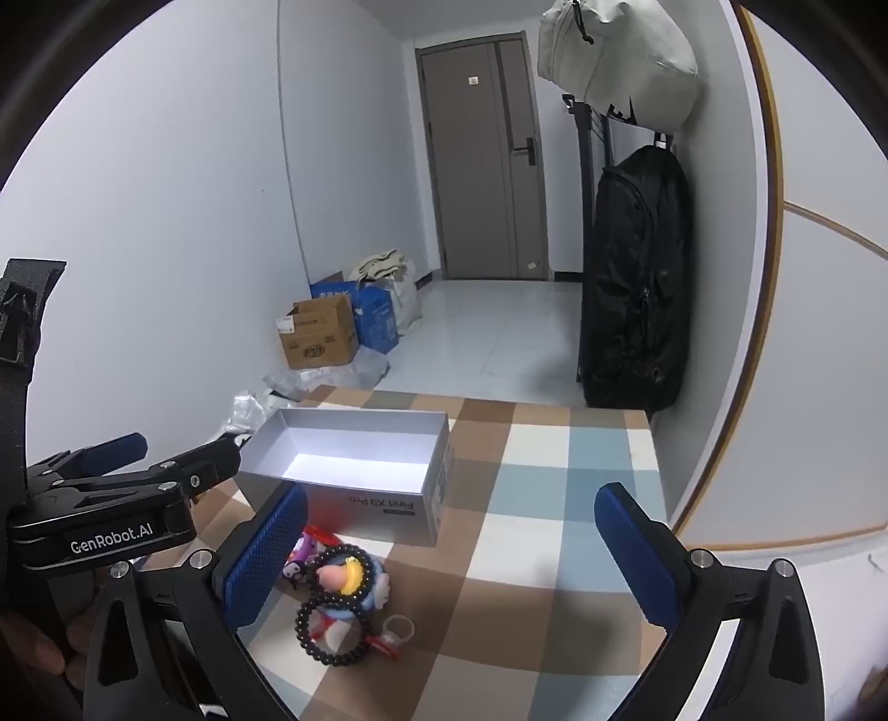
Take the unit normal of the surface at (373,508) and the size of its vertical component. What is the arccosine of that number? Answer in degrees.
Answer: 90°
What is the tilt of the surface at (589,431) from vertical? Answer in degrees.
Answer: 90°
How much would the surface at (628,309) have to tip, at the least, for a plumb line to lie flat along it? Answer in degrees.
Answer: 3°
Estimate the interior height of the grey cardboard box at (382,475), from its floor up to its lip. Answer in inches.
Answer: 2.4 inches
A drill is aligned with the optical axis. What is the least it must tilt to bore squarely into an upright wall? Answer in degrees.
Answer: 25°
